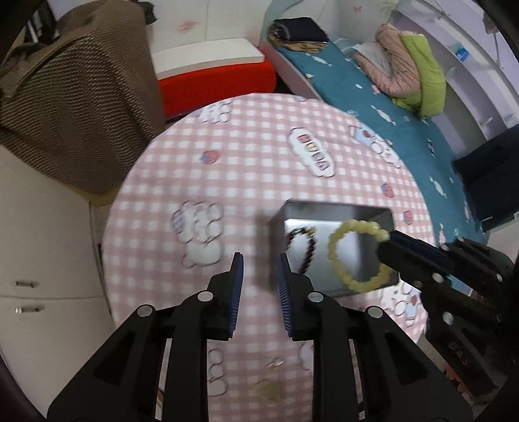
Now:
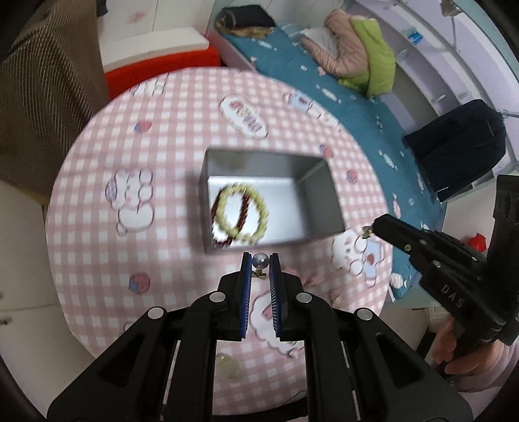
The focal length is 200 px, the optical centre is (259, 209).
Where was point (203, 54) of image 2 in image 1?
[259, 67]
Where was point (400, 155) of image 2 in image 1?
[449, 181]
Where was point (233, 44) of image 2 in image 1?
[288, 59]
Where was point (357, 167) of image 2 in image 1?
[413, 207]
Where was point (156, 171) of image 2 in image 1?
[225, 207]
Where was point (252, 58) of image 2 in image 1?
[308, 75]
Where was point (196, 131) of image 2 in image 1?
[266, 167]
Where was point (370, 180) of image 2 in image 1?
[424, 220]
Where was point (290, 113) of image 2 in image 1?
[355, 149]
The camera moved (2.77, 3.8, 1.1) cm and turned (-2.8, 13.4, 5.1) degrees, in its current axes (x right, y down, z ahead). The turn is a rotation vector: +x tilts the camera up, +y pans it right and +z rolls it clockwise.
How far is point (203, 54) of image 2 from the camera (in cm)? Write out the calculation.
In image 1: (259, 67)
Lens distortion: too large to triangulate
Depth ≈ 82.3 cm
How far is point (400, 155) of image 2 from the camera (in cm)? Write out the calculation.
In image 1: (449, 181)
Lens distortion: too large to triangulate
Depth ≈ 104.6 cm
